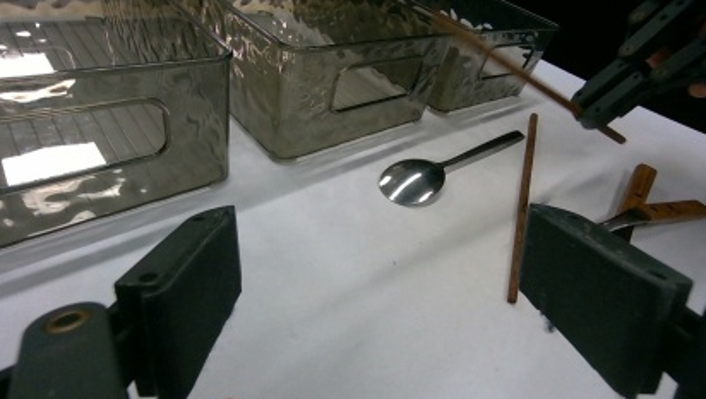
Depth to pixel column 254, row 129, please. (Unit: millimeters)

That's 247 millimeters.

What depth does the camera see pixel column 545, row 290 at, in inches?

It's 3.4 inches away.

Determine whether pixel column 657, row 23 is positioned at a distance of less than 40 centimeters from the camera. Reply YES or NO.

YES.

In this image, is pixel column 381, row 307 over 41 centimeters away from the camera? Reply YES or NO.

NO.

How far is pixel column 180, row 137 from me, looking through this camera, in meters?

Maybe 0.179 meters.

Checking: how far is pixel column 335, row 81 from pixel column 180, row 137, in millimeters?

They're about 93 millimeters apart.

